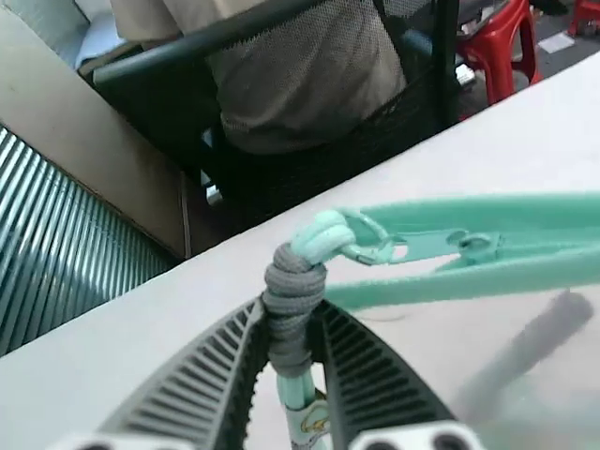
**is the surface at (570, 18) closer than 90 cm to the camera
1. No 2. Yes**
1

**the depth at the surface at (328, 59)?
1. 123.8 cm 2. 59.8 cm**
2

**what depth is the surface at (522, 75) at
1. 146.0 cm 2. 219.2 cm**
1

**What's the length of the vector from the surface at (328, 59) to the surface at (3, 344)?
1. 14.4 cm 2. 30.7 cm 3. 65.3 cm**
3

**I'd like the distance from the camera to the surface at (3, 344).
1. 259.7 cm 2. 65.4 cm 3. 130.3 cm**
2

**Depth to the surface at (17, 126), please.
1. 134.2 cm 2. 62.6 cm 3. 196.4 cm 4. 91.7 cm**
4

**Can you tell if the surface at (364, 397) is more than 7 cm away from the camera?
1. Yes 2. No**
1

**what's the real distance the surface at (20, 128) to the surface at (570, 18)
1. 811.2 cm 2. 206.1 cm 3. 325.4 cm 4. 513.8 cm**
2

